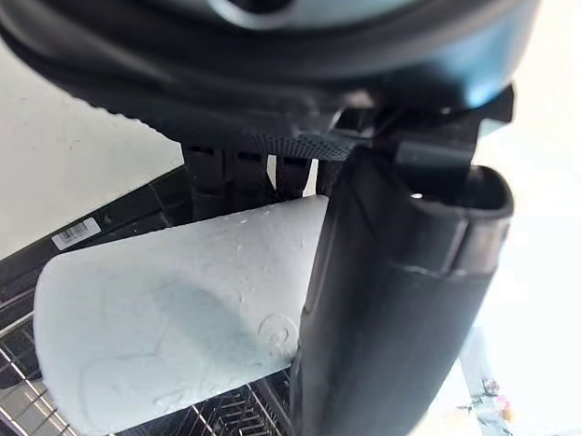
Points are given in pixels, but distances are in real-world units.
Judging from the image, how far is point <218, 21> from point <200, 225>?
~6.3 cm
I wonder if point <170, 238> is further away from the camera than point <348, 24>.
Yes.
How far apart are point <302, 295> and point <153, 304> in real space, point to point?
Just about 4.4 cm.
